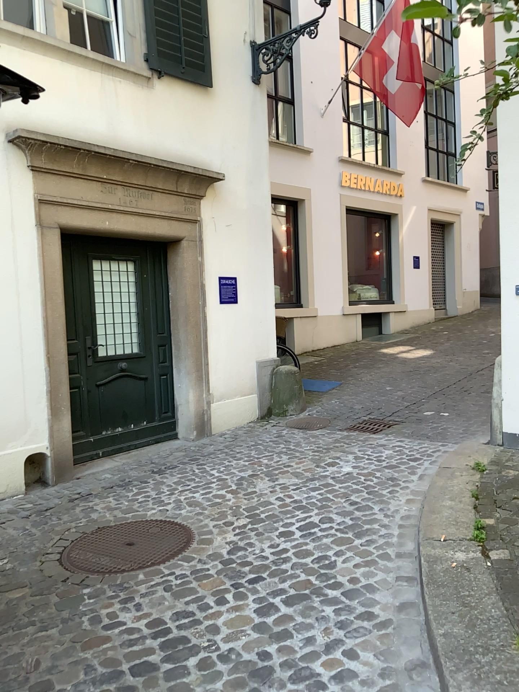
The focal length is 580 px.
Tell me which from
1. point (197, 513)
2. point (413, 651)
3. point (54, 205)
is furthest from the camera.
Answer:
point (54, 205)

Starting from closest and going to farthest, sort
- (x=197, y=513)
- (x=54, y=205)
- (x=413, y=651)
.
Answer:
(x=413, y=651) < (x=197, y=513) < (x=54, y=205)

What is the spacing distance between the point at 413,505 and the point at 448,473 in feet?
1.79

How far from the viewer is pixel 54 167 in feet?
14.4

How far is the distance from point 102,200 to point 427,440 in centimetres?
332

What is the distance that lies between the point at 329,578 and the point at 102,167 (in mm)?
3618

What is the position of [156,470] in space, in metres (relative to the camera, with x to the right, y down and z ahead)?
(-0.83, 1.01, 4.61)

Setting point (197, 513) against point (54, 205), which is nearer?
point (197, 513)

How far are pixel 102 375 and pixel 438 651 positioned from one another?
361cm

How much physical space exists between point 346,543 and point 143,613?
1.11m

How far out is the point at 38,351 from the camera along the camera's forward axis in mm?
4305

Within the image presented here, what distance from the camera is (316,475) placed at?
417cm

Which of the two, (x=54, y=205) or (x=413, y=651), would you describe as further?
(x=54, y=205)

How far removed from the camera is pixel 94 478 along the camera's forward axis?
448 cm

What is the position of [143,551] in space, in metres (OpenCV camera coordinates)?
(-0.63, 1.11, 3.10)

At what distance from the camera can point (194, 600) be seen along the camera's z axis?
2.56 m

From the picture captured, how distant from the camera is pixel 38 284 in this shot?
428cm

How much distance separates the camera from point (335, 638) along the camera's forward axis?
87.9 inches

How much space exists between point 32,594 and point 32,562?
0.38m

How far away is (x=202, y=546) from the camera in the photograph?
3.15 m

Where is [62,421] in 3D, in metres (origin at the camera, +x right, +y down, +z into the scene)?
(-1.54, 0.60, 4.48)

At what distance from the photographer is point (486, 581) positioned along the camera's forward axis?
7.89 ft
